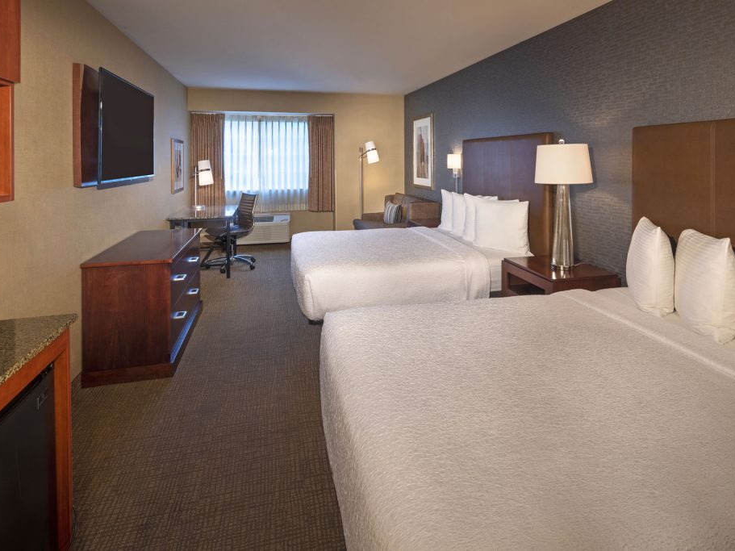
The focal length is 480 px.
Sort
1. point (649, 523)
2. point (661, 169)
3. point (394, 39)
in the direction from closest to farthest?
point (649, 523) < point (661, 169) < point (394, 39)

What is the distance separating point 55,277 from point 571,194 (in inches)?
144

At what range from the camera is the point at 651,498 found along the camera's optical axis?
3.55 feet

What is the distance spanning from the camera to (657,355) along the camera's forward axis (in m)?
1.87

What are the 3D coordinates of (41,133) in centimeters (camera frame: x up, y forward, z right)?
(80, 273, -184)

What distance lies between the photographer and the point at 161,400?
115 inches

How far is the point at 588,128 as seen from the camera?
3.56m

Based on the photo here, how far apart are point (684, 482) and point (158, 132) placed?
569 cm

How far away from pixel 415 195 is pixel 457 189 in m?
1.77

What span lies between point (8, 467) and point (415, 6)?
11.5ft

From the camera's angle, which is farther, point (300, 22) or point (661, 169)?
point (300, 22)

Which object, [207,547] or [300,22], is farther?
[300,22]

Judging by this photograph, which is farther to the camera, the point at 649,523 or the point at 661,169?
the point at 661,169

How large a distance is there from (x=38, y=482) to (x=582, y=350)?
1967 mm

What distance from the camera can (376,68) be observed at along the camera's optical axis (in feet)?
18.5

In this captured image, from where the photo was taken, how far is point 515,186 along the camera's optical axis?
4.46 metres

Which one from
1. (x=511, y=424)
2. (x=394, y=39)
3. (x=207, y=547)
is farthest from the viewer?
(x=394, y=39)

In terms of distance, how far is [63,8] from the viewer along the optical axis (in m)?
3.02

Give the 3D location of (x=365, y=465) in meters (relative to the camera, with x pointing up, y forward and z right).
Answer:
(-0.51, 1.28, -0.01)

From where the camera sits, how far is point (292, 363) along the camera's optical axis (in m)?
3.46

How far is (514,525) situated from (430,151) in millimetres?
6358

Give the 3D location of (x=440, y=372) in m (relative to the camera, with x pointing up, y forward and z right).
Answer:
(-0.35, 1.74, 0.27)

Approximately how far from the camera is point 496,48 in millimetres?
4611
